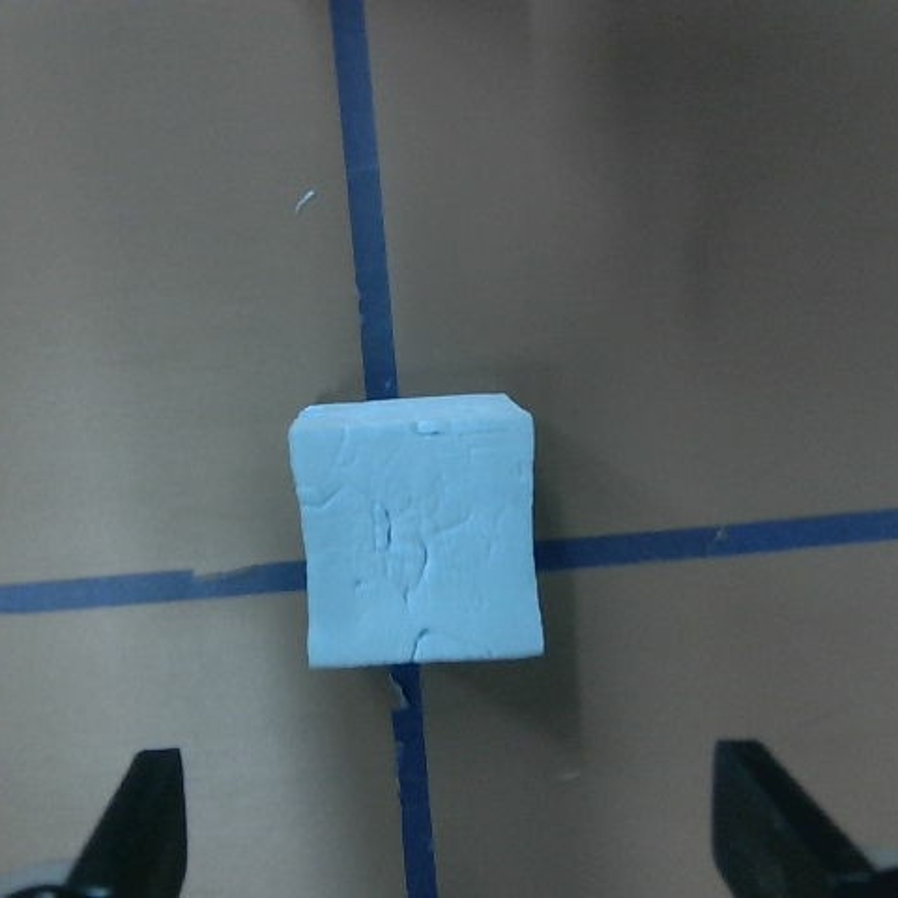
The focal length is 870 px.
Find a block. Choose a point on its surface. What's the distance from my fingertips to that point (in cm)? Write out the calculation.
Where the fingertips would meet: pixel (442, 763), depth ≈ 16.0 cm
Block: pixel (414, 487), depth ≈ 20.8 cm
Ahead = object depth - fingertip depth = 20.8 - 16.0 = 4.8 cm
Right of the fingertips ≈ -0.3 cm
Down from the fingertips ≈ -4.9 cm
Total distance = √(ahead² + right² + down²) = √(4.8² + (-0.3)² + (-4.9)²) = 6.9 cm
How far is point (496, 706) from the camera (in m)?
0.28
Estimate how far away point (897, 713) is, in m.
0.28
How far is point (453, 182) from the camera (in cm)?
25.4
